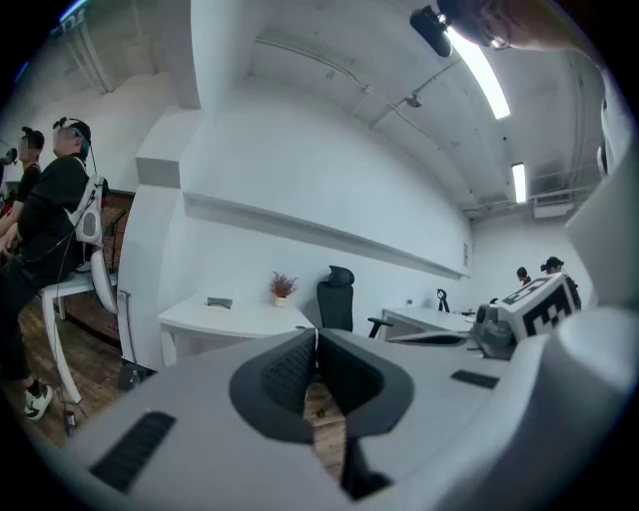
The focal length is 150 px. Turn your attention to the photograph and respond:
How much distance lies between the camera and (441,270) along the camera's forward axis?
96.23 inches

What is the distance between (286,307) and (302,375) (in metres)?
1.14

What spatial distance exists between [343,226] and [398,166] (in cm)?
139.4

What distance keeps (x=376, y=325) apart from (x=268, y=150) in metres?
1.80

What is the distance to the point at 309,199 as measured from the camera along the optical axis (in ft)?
3.95

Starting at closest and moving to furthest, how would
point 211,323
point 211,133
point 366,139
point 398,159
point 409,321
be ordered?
point 211,323
point 211,133
point 409,321
point 366,139
point 398,159

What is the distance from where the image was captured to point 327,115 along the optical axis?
4.364 ft

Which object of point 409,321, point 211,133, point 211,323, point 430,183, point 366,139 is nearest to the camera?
point 211,323

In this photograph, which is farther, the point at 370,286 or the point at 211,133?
the point at 370,286

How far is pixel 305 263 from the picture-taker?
1.34 meters

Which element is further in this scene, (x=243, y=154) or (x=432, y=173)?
(x=432, y=173)

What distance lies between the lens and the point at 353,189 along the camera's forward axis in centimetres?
140.6

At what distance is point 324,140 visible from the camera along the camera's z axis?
1294mm

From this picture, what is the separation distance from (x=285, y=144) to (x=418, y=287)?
8.363 feet

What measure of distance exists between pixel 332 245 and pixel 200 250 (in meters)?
1.16

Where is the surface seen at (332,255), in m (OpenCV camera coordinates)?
(0.133, 0.007, 1.459)

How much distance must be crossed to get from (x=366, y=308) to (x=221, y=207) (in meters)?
1.76

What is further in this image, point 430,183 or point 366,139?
point 430,183

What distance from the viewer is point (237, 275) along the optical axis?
43.43 inches

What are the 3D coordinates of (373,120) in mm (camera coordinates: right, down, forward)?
(720, -1789, 1527)

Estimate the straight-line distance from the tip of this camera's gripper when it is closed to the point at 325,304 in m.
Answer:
1.10

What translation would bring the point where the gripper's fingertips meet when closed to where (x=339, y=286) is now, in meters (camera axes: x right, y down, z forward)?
(0.178, 0.234, 1.225)

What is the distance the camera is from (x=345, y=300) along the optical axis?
1.36 meters

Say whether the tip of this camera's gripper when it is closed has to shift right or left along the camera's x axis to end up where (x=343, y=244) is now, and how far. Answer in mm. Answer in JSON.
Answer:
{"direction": "right", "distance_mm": 242}

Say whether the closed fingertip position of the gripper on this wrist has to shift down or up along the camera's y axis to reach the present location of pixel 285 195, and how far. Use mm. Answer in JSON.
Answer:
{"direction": "up", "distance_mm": 527}

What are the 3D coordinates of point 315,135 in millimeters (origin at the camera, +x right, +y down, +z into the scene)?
(-43, -1180, 1246)

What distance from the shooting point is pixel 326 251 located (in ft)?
4.70
